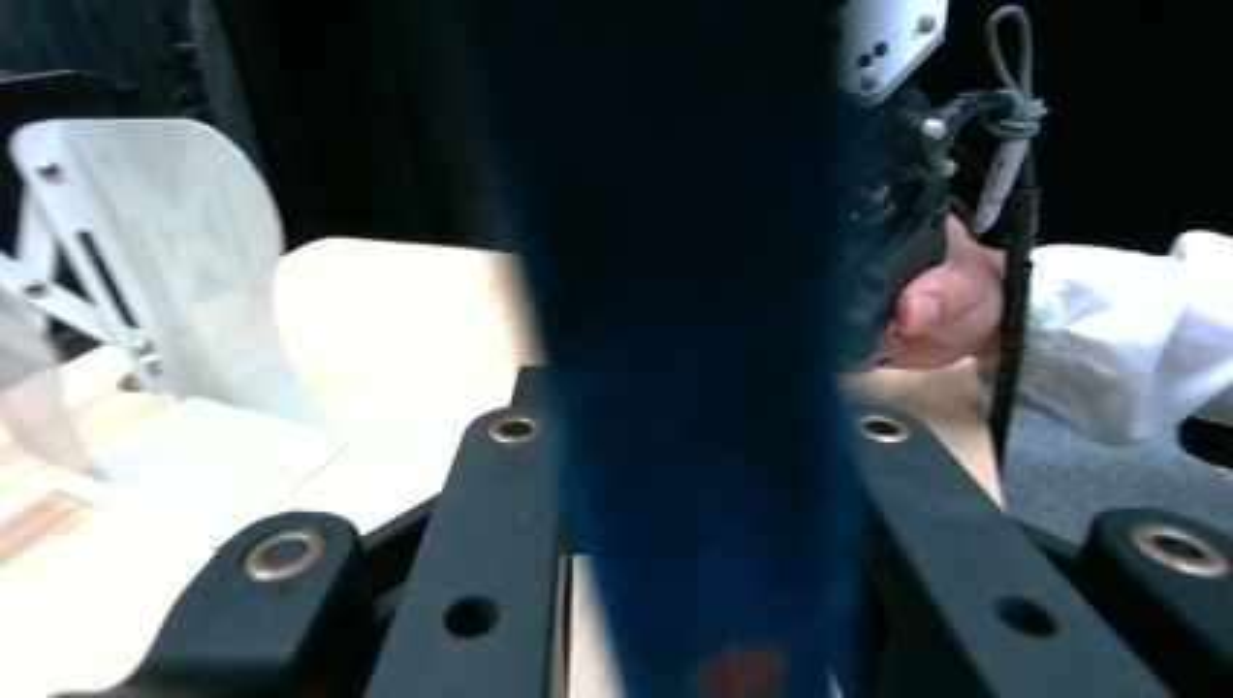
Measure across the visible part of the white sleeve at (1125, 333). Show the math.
Real size ≈ 9.3 cm
Edge pixels: (1125, 251), (1125, 440)
Size in the image = 440 - 251 = 189 px
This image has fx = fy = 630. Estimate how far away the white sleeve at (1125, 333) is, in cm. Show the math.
Distance from the camera = focal length × real size / size in the image = 630 × 9.3 / 189 = 31.0 cm
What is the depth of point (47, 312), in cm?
33.1
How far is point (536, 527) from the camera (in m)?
0.06
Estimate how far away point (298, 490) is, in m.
0.32
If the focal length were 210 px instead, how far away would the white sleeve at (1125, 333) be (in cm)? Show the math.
Distance from the camera = focal length × real size / size in the image = 210 × 9.3 / 189 = 10.3 cm
